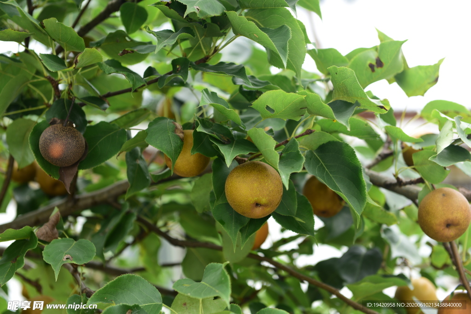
(1) What's the camera depth reading for the twig located at (286, 141)? Use inches.
Solution: Maybe 17.6 inches.
(2) Depth reading at the pear stem located at (69, 111)? Use inches.
Solution: I'd say 18.6 inches.
(3) Need depth of the yellow green pear located at (254, 189) from the camera. Use inches.
Solution: Close to 15.7 inches.
(4) Find the distance between the green leaf located at (339, 172) and the camera. Use inches.
Solution: Roughly 16.7 inches.
(5) Please determine how far apart the green leaf located at (339, 172) and the yellow green pear located at (254, 189) are. Use inches.
Solution: roughly 3.1 inches
(6) Is pixel (342, 164) less than 8 inches from the camera? Reply YES or NO.
Solution: NO.
(7) Please report the distance between the lens and pixel (186, 23). Use inches.
Solution: The camera is 17.3 inches from pixel (186, 23).
(8) Estimate the camera's range to pixel (138, 140). Use inches.
Solution: I'd estimate 19.1 inches.
